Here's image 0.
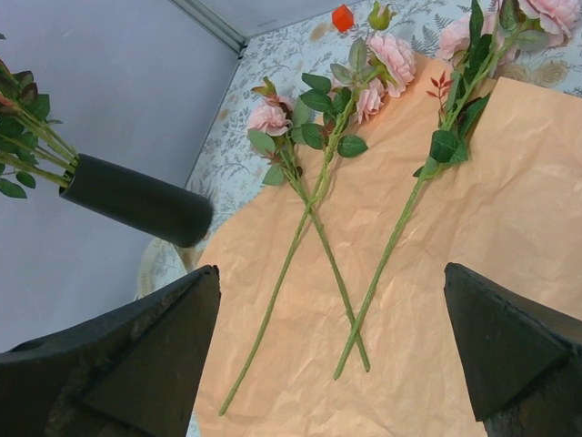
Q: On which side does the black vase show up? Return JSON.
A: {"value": "left"}
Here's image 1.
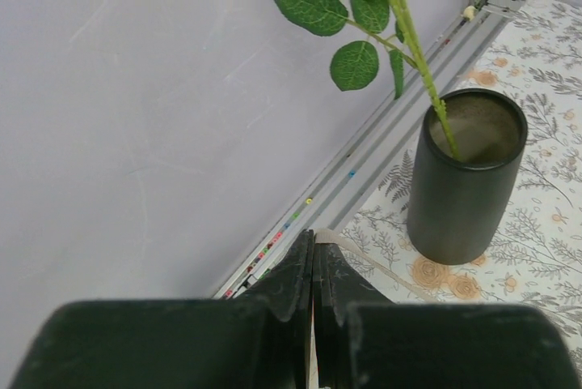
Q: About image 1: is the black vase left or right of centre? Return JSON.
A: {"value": "right"}
